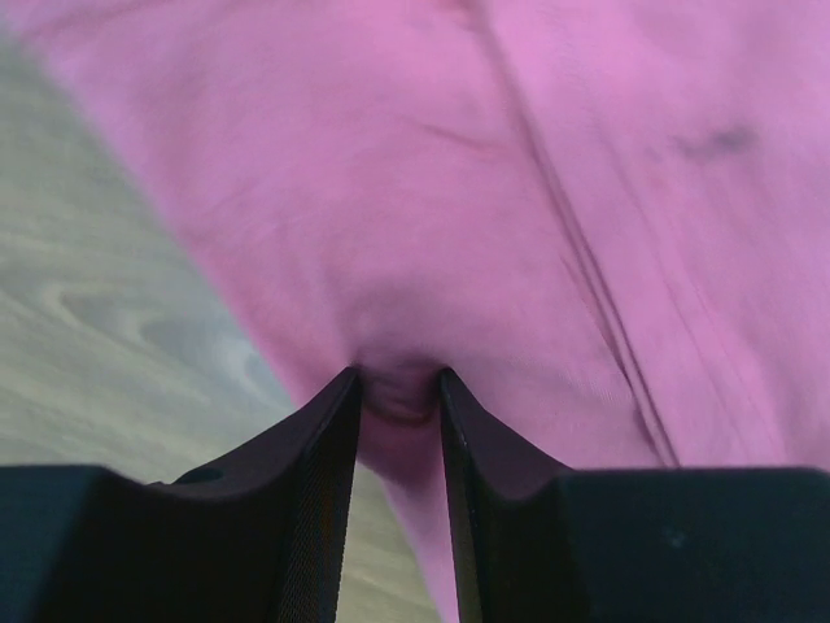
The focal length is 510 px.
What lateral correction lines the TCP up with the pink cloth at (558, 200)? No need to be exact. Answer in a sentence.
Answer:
To line the gripper up with the pink cloth at (558, 200), it needs to move 4 cm right.
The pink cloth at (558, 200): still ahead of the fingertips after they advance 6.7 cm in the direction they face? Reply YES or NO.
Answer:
NO
